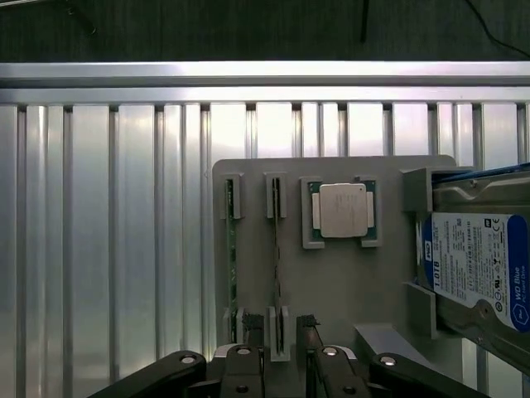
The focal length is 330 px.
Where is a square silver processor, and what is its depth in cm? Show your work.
Position in the image: (343, 201)
Edges: (342, 183), (344, 237)
Span in the image = √((344 - 342)² + (237 - 183)²) = 54 px
Actual span ≈ 4.3 cm
Distance from the camera = focal length · actual span / span in the image = 330 · 4.3 / 54 = 26.3 cm
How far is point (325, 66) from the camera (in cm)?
28.5
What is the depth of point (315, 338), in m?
0.123
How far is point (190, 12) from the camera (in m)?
1.147
